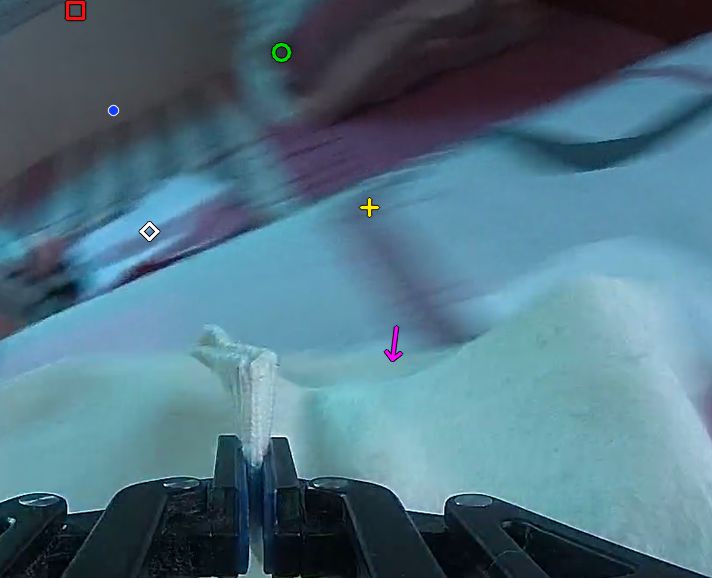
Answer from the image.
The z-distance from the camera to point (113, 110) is 1654 mm.
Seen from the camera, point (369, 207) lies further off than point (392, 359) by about 108 mm.
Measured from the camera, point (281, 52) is 1160 mm away.
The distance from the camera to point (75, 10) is 1519 mm.
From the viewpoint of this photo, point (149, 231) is 974 mm away.
